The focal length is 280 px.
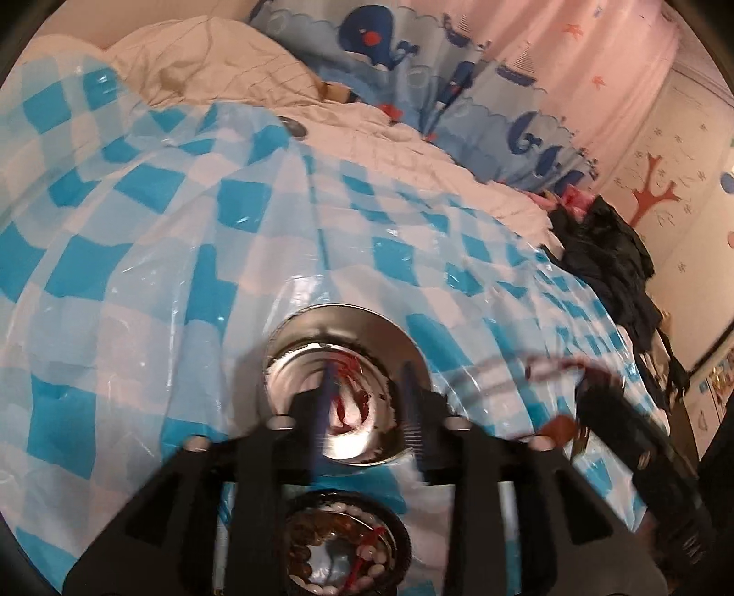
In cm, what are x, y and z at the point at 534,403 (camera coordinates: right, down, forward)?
(16.8, 10.4, 23.1)

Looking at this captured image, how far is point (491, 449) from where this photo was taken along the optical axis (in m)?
0.065

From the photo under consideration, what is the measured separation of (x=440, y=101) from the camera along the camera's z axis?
79.0 centimetres

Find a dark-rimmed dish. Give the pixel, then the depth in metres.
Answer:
(398,540), 0.113 metres

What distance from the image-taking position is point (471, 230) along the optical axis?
1.601ft

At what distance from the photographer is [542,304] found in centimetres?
38.0

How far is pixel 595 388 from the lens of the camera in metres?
0.074

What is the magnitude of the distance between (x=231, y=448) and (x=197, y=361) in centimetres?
7.7

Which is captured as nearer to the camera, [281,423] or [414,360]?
[281,423]

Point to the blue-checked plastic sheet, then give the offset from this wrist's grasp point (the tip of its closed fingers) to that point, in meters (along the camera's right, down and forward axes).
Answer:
(183,257), offset (-0.115, -0.061, 0.021)

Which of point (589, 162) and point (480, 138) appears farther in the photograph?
point (589, 162)

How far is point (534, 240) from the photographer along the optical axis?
78.3cm

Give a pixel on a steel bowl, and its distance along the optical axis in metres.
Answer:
(293, 339), 0.170 metres

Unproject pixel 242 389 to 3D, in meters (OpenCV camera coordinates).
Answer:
(-0.074, 0.055, 0.154)

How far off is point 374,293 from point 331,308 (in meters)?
0.086

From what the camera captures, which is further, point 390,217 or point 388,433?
point 390,217

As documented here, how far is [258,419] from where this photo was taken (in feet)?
0.490

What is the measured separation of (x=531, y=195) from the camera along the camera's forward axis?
103.1 cm

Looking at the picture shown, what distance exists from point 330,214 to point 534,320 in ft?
0.924

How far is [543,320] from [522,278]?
3.76 inches
